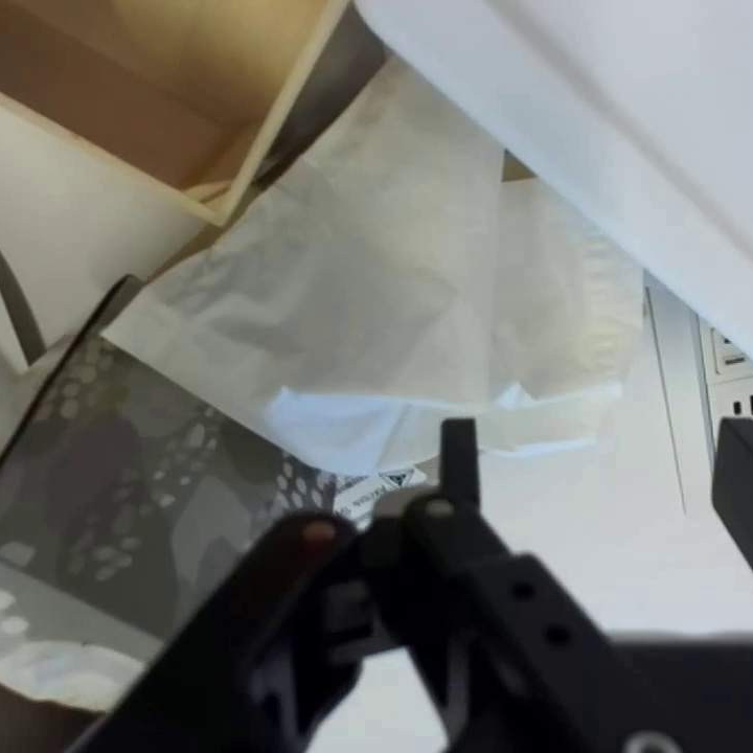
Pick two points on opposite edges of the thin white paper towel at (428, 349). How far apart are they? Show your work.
Physical span ≈ 14.5 cm
Edge pixels: (256, 200), (544, 450)
Span in pixels = √((544 − 256)² + (450 − 200)²) = 381 px
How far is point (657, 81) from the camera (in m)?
0.197
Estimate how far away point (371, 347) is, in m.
0.261
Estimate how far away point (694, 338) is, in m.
0.353
